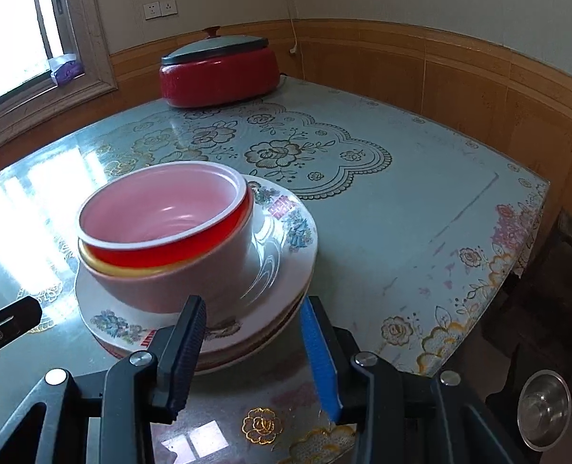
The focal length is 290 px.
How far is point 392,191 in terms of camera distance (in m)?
0.350

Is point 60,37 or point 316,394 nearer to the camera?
point 316,394

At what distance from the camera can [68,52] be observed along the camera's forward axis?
0.952 meters

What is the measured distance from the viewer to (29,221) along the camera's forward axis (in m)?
0.349

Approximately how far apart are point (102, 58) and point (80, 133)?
2.322 ft

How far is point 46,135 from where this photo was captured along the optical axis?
103.4cm

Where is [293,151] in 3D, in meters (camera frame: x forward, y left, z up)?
(0.445, -0.014, 0.126)

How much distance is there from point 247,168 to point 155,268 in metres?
0.295

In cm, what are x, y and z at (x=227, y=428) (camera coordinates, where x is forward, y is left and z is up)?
(16.1, 3.5, -13.3)

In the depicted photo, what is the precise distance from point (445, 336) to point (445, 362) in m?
0.024

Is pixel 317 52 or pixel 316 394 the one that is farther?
pixel 317 52

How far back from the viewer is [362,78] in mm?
1413

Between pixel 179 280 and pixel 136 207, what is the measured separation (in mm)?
95

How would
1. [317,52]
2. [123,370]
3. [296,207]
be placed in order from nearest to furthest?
1. [123,370]
2. [296,207]
3. [317,52]

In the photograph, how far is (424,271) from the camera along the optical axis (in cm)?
25.3

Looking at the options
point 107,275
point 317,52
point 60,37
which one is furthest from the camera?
point 317,52

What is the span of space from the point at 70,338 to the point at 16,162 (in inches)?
31.35

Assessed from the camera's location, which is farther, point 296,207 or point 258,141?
point 258,141

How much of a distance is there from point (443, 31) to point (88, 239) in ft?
4.561

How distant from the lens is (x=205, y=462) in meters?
0.141

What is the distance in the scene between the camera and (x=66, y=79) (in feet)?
3.166

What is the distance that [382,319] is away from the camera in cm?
22.1

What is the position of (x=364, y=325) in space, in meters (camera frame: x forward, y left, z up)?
(0.219, -0.063, -0.074)
